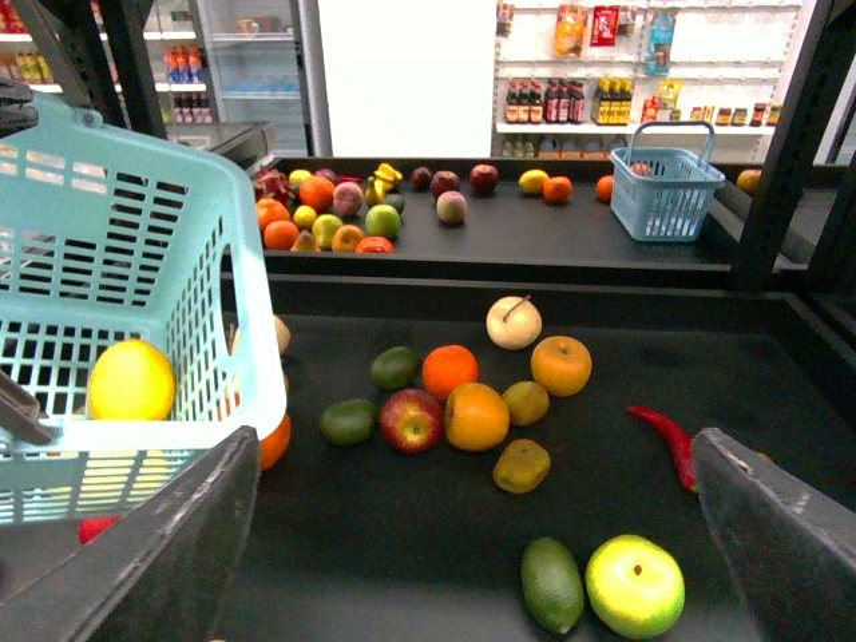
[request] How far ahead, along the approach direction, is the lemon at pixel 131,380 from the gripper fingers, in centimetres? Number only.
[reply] 28.9
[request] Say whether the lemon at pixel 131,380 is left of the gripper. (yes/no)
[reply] Yes
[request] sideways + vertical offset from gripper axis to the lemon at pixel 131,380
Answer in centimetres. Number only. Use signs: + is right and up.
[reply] -26.0, -19.3
